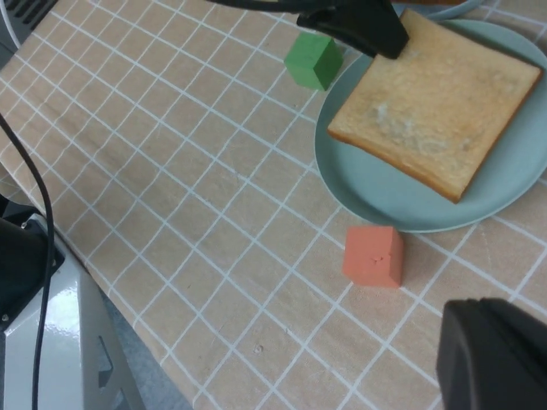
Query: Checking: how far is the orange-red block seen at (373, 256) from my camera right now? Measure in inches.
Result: 14.3 in.
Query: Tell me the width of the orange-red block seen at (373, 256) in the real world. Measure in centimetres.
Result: 4.4 cm.
